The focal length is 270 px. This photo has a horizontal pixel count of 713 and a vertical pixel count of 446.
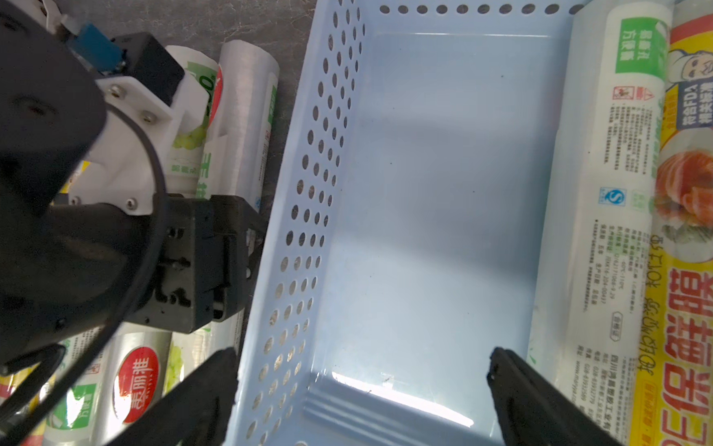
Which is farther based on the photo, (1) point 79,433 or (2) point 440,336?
(1) point 79,433

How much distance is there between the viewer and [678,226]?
14.4cm

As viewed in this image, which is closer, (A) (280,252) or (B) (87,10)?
(A) (280,252)

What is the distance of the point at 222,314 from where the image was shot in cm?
15.6

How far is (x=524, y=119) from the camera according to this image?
199 millimetres

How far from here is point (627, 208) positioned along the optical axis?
14.1 cm

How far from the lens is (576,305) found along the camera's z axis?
0.145 metres

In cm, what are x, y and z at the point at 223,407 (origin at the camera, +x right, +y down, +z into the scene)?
(-4.4, 5.7, 9.3)

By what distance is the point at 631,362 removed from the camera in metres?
0.138

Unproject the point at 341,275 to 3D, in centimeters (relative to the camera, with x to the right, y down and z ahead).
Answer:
(-1.2, 3.9, 22.3)

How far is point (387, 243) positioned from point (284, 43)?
0.205 meters

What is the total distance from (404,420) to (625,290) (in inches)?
6.16

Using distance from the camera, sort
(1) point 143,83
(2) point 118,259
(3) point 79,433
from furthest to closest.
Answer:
1. (3) point 79,433
2. (1) point 143,83
3. (2) point 118,259

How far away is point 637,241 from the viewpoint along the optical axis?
5.51 inches

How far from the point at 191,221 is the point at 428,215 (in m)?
0.156

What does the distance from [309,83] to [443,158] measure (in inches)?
4.44

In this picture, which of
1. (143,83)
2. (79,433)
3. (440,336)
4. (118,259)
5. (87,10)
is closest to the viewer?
(118,259)

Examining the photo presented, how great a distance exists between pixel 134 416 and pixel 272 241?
191 mm

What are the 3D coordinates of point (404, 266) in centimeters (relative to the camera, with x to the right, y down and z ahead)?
(3.7, 3.1, 21.1)

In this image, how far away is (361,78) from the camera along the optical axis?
0.759ft

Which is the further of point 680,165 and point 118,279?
point 680,165

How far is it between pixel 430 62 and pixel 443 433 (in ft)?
0.858

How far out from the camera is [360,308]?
0.217 metres
